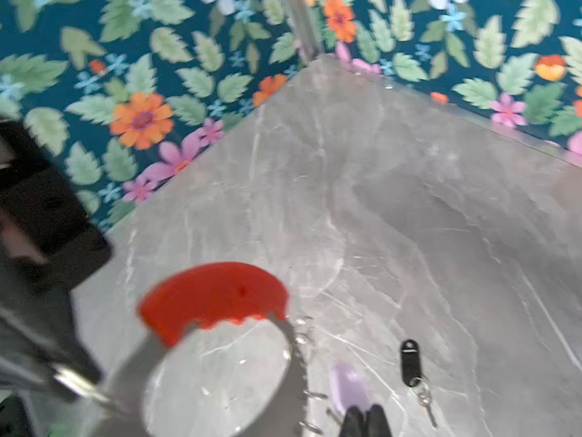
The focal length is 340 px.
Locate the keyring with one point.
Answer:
(411,364)

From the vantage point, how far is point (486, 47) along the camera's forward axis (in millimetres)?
457

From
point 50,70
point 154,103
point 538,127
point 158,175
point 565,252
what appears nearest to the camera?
point 565,252

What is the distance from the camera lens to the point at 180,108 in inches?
28.48

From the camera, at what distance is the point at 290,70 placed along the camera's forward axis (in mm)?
825

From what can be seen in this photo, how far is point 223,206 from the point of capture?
0.607 m

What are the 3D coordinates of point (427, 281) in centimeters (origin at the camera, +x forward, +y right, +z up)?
(40.2, 17.4, -7.4)

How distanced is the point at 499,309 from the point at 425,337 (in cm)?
9.2

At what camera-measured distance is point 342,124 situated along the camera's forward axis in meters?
0.616

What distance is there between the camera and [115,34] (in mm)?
616

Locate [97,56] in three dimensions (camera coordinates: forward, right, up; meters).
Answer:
(0.617, -0.291, 0.236)

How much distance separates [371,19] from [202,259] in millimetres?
489

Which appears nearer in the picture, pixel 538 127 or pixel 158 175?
pixel 538 127

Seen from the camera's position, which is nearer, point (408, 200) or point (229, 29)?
point (408, 200)

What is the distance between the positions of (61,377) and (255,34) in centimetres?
74.8

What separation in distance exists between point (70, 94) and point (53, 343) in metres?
0.617

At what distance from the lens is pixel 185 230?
0.608 meters

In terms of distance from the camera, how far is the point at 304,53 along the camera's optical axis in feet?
2.650
